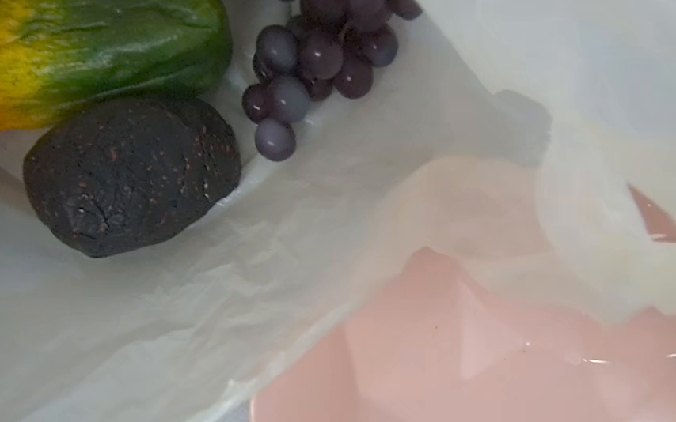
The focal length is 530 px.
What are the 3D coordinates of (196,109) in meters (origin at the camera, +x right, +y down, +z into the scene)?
(-0.056, -0.038, 0.248)

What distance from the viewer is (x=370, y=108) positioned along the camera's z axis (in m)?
0.277

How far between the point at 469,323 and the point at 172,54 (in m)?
0.168

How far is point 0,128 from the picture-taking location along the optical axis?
0.839 feet

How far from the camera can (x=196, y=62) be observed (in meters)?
0.250

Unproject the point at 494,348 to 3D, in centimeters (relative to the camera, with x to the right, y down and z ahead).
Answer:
(7.7, 6.4, 24.8)

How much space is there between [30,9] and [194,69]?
5.8 centimetres

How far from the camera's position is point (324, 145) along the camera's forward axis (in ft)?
0.896

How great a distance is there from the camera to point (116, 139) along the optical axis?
0.231m

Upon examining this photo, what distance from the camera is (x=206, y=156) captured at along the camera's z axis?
0.797ft

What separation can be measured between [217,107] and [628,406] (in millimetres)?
247

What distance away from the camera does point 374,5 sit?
231 millimetres

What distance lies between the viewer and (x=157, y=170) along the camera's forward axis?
233 millimetres

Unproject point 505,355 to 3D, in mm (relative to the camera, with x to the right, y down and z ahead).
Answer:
(83, 67, 248)

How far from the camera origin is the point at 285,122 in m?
0.256
